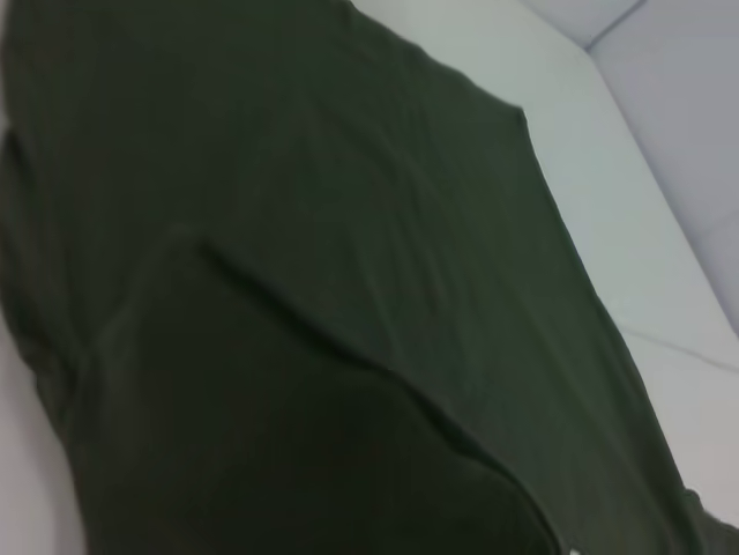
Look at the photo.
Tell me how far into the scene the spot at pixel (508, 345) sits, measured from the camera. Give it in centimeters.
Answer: 47.4
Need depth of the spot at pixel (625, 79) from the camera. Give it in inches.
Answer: 39.5
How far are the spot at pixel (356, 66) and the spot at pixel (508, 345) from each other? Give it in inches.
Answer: 9.5
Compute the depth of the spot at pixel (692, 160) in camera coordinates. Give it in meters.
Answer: 0.906
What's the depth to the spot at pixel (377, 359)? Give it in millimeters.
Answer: 376
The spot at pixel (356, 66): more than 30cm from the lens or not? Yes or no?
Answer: yes
